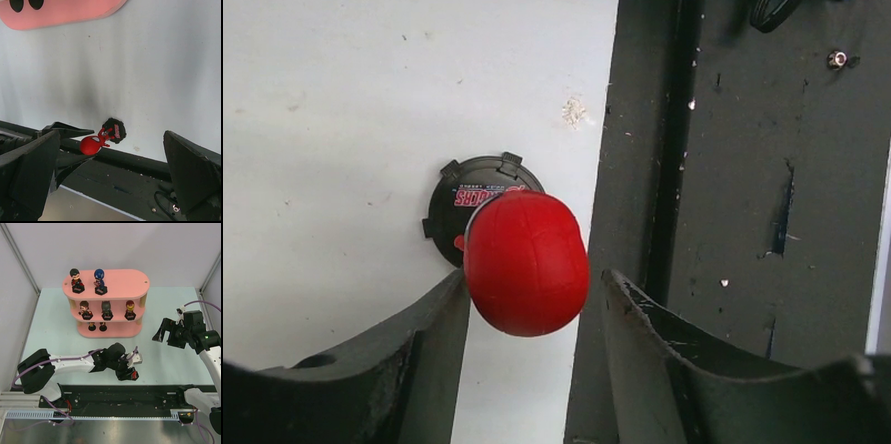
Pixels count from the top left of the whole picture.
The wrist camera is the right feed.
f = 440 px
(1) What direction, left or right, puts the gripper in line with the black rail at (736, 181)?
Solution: I'd say right.
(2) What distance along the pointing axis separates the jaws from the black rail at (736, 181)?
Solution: 7.5cm along the approach axis.
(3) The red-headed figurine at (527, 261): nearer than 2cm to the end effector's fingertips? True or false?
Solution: False.
